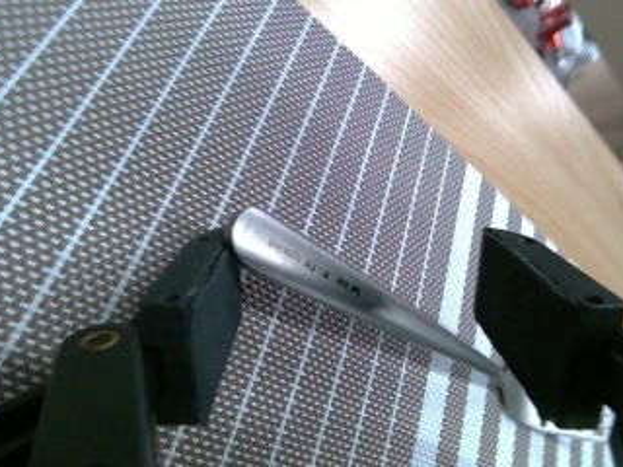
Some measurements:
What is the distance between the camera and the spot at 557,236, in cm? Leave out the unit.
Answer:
22.1
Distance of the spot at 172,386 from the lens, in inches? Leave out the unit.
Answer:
2.6
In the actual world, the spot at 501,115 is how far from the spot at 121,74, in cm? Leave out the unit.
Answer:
17.8
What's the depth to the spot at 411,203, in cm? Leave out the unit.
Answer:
15.5
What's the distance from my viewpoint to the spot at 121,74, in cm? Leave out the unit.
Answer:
10.3
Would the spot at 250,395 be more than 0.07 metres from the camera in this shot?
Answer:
Yes.
